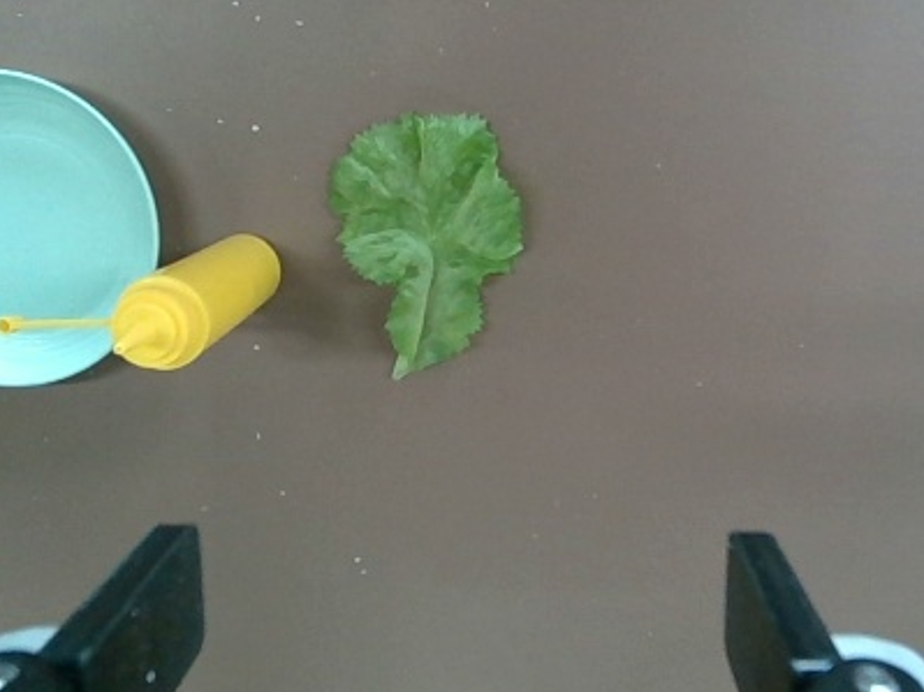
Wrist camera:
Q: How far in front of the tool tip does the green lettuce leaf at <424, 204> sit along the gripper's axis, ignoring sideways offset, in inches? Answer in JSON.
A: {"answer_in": 15.7}
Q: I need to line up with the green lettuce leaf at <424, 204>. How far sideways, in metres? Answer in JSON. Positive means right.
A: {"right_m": -0.052}
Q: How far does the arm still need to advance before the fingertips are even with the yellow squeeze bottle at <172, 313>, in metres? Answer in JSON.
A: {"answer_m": 0.265}
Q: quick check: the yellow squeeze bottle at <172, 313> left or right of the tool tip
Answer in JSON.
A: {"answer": "left"}
